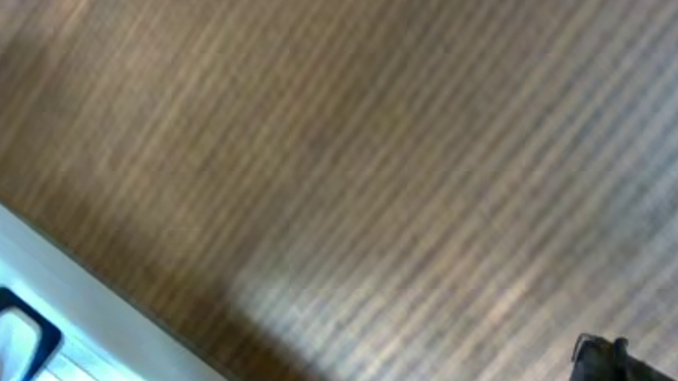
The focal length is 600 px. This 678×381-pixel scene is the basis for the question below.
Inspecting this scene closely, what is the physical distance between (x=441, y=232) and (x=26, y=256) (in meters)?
0.077

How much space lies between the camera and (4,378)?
10.0 centimetres

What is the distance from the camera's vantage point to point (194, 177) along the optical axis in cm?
11.5

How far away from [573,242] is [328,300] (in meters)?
0.046

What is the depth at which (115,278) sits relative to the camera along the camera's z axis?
0.120 m

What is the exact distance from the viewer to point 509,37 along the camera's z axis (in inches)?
4.23

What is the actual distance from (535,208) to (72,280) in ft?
0.287

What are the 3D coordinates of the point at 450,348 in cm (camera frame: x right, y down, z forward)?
(2.1, 3.0, 11.8)

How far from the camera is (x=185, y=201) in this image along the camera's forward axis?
11.6 cm

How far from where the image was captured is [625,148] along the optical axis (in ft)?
0.361

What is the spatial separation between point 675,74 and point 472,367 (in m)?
0.064

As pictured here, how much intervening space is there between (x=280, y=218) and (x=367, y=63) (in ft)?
0.110

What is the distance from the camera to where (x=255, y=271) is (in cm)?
11.8

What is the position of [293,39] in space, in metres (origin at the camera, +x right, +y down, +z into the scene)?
(-0.009, -0.028, 0.109)

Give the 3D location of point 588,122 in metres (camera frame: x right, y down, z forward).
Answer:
(0.044, -0.012, 0.109)

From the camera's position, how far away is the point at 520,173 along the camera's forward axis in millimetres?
112

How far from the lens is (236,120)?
11.3 centimetres

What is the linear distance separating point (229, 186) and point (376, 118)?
1.22 inches
